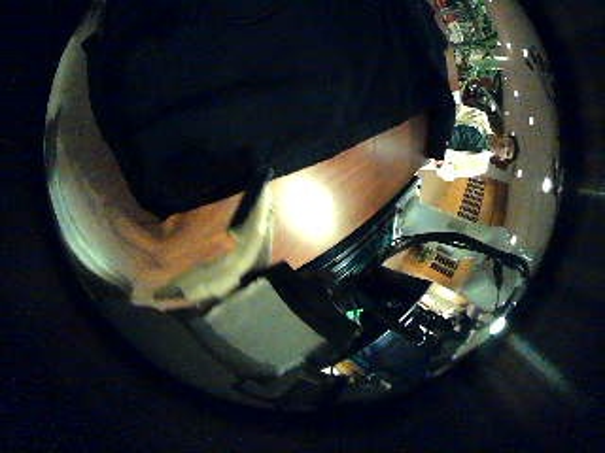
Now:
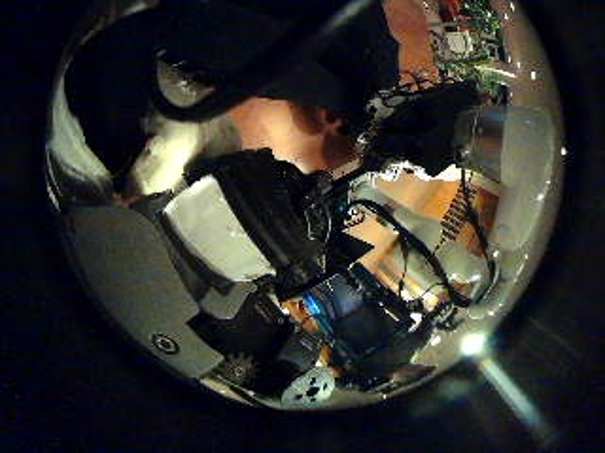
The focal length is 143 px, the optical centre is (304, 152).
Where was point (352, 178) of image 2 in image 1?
[400, 195]
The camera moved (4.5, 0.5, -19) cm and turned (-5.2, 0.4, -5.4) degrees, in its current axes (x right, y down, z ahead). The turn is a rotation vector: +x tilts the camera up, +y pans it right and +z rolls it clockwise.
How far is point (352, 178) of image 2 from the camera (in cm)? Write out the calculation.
Same point in image 1: (400, 195)
Lens distortion: too large to triangulate
Depth ~ 49.0 cm
